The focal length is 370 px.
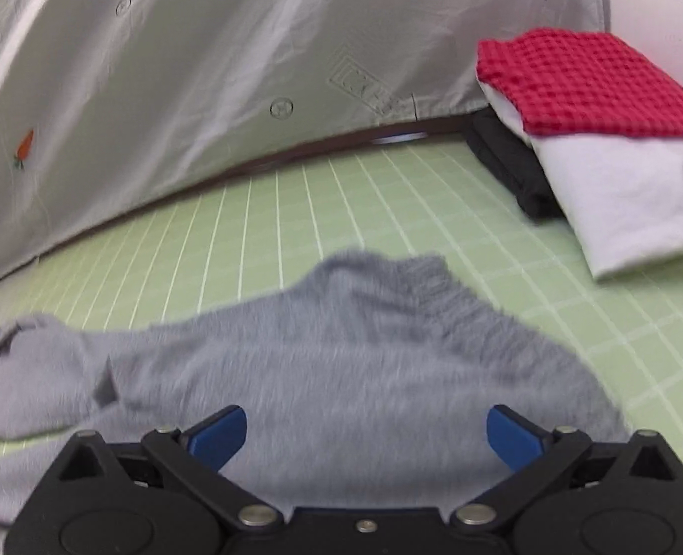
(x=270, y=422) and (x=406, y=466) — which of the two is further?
(x=270, y=422)

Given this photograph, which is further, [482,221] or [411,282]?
[482,221]

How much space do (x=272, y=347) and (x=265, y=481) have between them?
0.085 metres

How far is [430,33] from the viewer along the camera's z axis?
39.8cm

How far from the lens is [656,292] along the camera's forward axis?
225 mm

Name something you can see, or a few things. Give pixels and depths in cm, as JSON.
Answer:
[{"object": "pants", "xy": [362, 350], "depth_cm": 21.3}, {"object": "grey printed sheet", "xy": [187, 94], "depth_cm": 42.4}]

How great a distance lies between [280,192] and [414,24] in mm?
281

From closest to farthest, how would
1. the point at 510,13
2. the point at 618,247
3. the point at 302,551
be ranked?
the point at 302,551 → the point at 618,247 → the point at 510,13

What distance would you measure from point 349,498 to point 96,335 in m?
0.268

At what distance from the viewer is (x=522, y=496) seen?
0.054 meters

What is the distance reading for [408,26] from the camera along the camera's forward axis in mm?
391

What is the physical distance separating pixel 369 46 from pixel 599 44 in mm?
291

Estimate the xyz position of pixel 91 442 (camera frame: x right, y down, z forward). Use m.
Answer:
(-0.063, 0.038, 0.070)

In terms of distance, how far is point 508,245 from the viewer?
11.82 inches

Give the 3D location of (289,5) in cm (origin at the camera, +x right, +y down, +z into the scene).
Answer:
(-7.0, -33.3, 36.1)

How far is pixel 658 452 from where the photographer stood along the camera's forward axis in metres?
0.056

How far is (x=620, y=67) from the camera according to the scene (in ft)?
0.946

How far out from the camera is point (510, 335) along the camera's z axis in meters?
0.199
